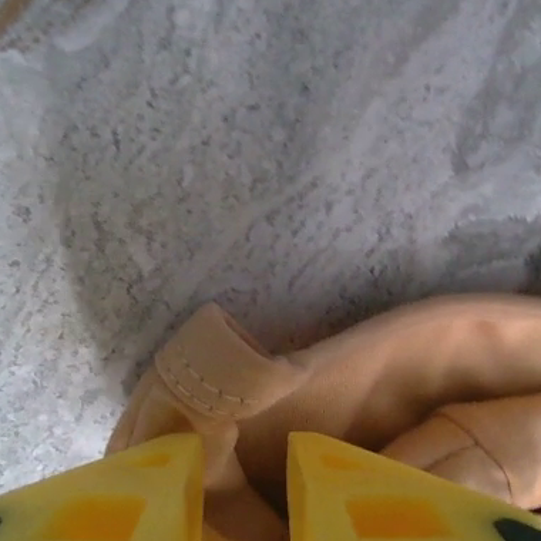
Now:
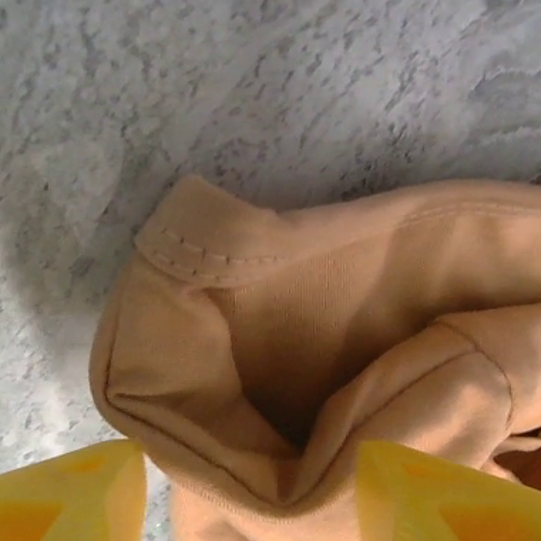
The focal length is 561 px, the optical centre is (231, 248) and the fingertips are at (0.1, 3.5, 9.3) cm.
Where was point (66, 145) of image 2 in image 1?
[78, 304]
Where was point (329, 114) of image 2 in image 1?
[314, 264]
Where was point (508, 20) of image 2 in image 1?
[475, 180]
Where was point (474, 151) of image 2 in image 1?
[452, 283]
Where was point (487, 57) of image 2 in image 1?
[458, 209]
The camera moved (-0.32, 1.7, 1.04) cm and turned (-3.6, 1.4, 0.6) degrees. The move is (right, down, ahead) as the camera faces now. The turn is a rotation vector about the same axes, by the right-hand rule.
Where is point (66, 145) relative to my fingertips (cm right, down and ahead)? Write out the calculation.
Match in image 1: (78, 304)
Lens distortion: small
Corrected for the turn = (78, 304) rotated by (3.6, -1.4, -0.6) degrees = (64, 271)
Shift in y = 271 − 145 = 126 px
Pixels from centre = 271 − 248 = 23 px
Depth = (focal length × move down − pixels from centre × move ahead) / shift = (561 × 1.7 − 23 × 1.04) / 126 = (953.7 − 23.92) / 126 = 929.78 / 126 = 7.4 cm
Right of the camera = (x − centre x) × depth / focal length = (66 − 231) × 7.4 / 561 = -2.2 cm
Down from the camera = (y − centre y) × depth / focal length = (145 − 248) × 7.4 / 561 = -1.4 cm
From the fingertips = (right, down, depth) − fingertips = (-2.2, -1.4, 7.4) − (0.1, 3.5, 9.3) = (-2.3, -4.9, -1.9) cm
Between the fingers? no
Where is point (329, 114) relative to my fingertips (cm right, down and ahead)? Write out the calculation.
Match in image 1: (314, 264)
Lens distortion: small
Corrected for the turn = (314, 264) rotated by (3.6, -1.4, -0.6) degrees = (300, 228)
Shift in y = 228 − 114 = 114 px
Pixels from centre = 228 − 248 = -20 px
Depth = (focal length × move down − pixels from centre × move ahead) / shift = (561 × 1.7 − (-20) × 1.04) / 114 = (953.7 − (-20.8)) / 114 = 974.5 / 114 = 8.5 cm
Right of the camera = (x − centre x) × depth / focal length = (329 − 231) × 8.5 / 561 = 1.5 cm
Down from the camera = (y − centre y) × depth / focal length = (114 − 248) × 8.5 / 561 = -2.0 cm
From the fingertips = (right, down, depth) − fingertips = (1.5, -2.0, 8.5) − (0.1, 3.5, 9.3) = (1.4, -5.5, -0.8) cm
Between the fingers? no
